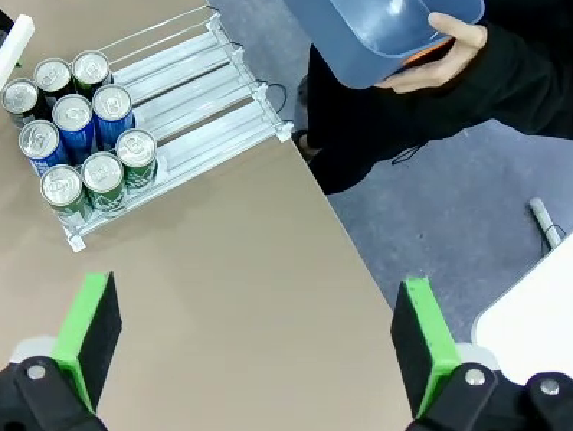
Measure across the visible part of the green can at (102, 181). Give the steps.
Real size ≈ 5.0 cm
Edge pixels: (83, 183), (123, 180)
Size in the image = sqrt((123 - 83)^2 + (183 - 180)^2) = 40 px
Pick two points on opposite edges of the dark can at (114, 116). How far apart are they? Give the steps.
Real size ≈ 4.9 cm
Edge pixels: (96, 119), (133, 113)
Size in the image = sqrt((133 - 96)^2 + (119 - 113)^2) = 37 px
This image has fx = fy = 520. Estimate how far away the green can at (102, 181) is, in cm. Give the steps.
Depth = focal length * real size / size in the image = 520 * 5.0 / 40 = 65.0 cm
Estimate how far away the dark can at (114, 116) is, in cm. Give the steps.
Depth = focal length * real size / size in the image = 520 * 4.9 / 37 = 68.9 cm
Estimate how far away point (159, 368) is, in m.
0.673
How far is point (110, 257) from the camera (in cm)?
71.7
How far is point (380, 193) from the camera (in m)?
1.836
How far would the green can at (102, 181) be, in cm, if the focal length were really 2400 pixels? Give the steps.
Depth = focal length * real size / size in the image = 2400 * 5.0 / 40 = 300.0 cm
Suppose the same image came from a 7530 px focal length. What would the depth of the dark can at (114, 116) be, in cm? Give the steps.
Depth = focal length * real size / size in the image = 7530 * 4.9 / 37 = 997.2 cm
